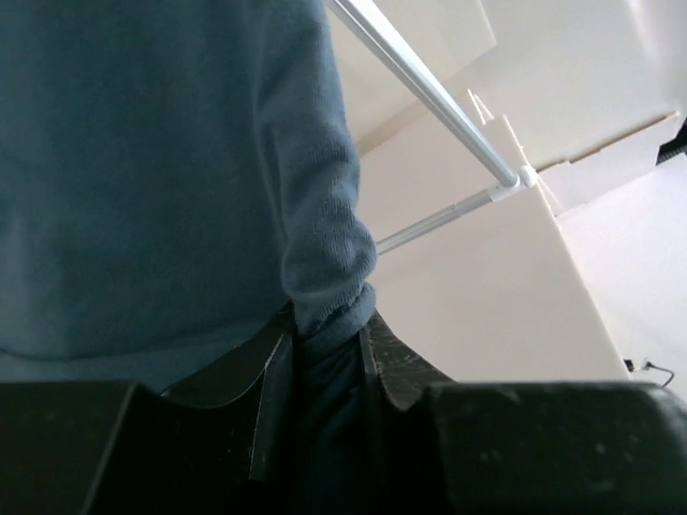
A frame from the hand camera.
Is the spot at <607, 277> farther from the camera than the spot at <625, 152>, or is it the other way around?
spot at <607, 277>
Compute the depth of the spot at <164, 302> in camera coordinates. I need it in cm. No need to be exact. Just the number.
18
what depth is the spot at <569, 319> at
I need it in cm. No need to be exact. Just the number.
64
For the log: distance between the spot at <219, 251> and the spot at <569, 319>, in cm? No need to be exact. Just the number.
62
